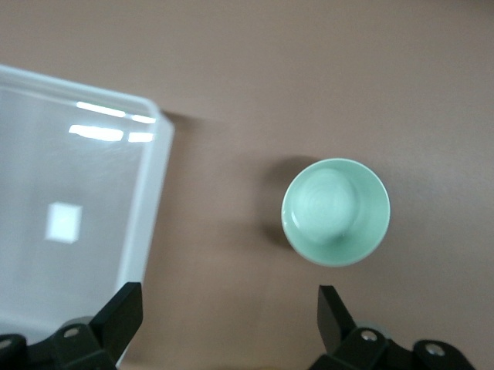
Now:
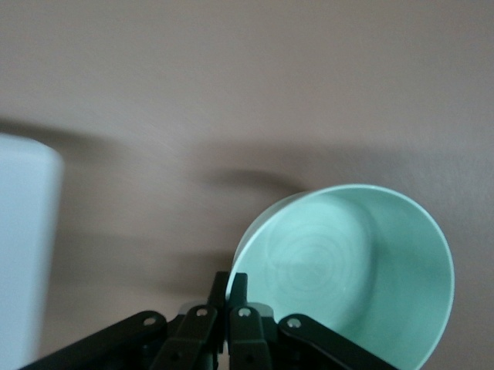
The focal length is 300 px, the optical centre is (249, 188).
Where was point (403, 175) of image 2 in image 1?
[360, 146]
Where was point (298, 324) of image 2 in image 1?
on the gripper
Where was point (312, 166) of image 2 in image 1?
[309, 138]
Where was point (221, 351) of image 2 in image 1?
on the gripper
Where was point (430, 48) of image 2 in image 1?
[377, 76]
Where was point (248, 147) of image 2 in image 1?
[275, 126]
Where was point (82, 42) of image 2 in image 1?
[190, 67]
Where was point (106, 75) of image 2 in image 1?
[202, 85]
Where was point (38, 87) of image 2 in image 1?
[166, 90]
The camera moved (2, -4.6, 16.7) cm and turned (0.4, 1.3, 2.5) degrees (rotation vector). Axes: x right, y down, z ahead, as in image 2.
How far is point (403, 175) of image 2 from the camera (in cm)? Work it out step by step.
In image 1: (360, 146)
Lens distortion: small
Corrected for the turn = (360, 146) rotated by (-0.4, -1.3, -2.5) degrees = (350, 144)
Shift in x = 350 − 403 = -53 px
Pixels from centre = 350 − 249 = 101 px
Depth = (focal length × move right − pixels from centre × move ahead) / shift = (300 × 2 − 101 × 16.7) / (-53) = (600 − 1686.7) / (-53) = -1086.7 / (-53) = 20.5 cm
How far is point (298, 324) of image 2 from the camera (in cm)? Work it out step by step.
In image 1: it moves with the camera, so can't triangulate
Estimated depth ≈ 10.8 cm
